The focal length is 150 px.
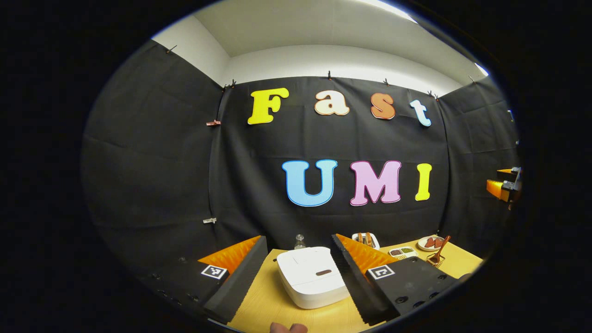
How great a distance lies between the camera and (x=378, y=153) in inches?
32.08

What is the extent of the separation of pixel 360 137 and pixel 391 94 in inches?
21.54

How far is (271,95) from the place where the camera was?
35.65 inches

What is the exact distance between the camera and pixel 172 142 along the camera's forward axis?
568mm

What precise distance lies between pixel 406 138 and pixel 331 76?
759 millimetres

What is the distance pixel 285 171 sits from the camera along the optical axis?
863mm

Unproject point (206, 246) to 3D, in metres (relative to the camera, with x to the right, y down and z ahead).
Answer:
(-0.567, 0.548, 0.678)

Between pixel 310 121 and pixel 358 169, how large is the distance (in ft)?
1.447

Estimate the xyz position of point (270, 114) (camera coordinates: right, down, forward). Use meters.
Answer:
(-0.171, -0.411, 0.890)

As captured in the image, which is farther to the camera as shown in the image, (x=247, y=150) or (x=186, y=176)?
(x=247, y=150)

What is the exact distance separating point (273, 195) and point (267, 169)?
0.176 meters

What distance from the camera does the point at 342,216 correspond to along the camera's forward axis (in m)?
0.824

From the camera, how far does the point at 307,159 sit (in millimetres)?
860

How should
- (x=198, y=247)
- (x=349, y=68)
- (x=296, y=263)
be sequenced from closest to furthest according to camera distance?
(x=296, y=263) → (x=198, y=247) → (x=349, y=68)

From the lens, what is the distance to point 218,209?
838mm

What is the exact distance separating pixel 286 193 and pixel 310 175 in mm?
185

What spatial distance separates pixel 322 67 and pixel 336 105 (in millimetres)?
471

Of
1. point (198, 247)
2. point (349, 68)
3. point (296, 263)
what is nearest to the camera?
point (296, 263)

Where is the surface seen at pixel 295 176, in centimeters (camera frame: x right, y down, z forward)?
(-0.5, 4.8, 85.5)

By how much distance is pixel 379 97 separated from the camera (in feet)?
2.720

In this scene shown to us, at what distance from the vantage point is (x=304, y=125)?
0.868 m

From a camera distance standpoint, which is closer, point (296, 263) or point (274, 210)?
point (296, 263)
